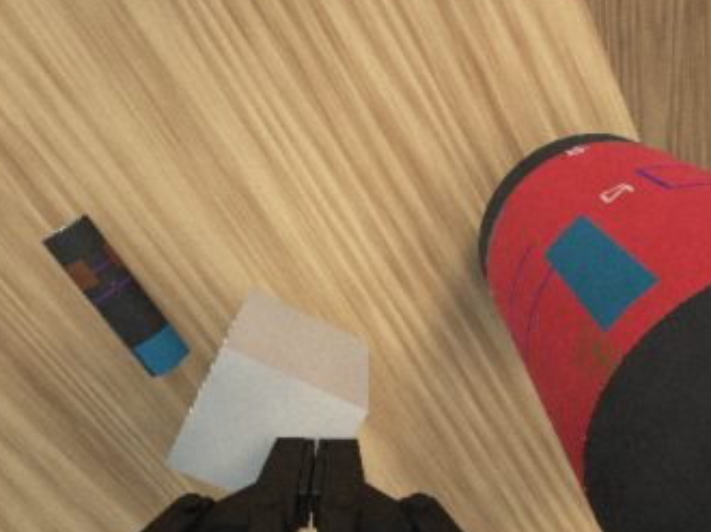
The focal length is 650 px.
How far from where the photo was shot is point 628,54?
17.8 cm

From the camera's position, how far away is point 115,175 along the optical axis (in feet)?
0.63

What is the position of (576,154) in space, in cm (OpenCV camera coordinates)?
(5.6, -2.8, 16.5)

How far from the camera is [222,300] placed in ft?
0.67

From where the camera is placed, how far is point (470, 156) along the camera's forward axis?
0.19 meters

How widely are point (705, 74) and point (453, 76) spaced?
0.07 meters

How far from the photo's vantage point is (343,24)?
17.7 centimetres

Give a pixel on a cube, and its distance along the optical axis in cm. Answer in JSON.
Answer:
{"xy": [270, 393], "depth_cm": 16.7}

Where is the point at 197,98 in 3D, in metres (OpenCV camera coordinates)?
(-0.043, -0.045, 0.184)

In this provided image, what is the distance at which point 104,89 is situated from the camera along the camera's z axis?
0.18 m

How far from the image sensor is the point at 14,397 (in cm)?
21.6

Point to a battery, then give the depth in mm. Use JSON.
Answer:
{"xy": [117, 296], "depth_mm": 189}

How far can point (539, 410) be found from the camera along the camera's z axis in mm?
214
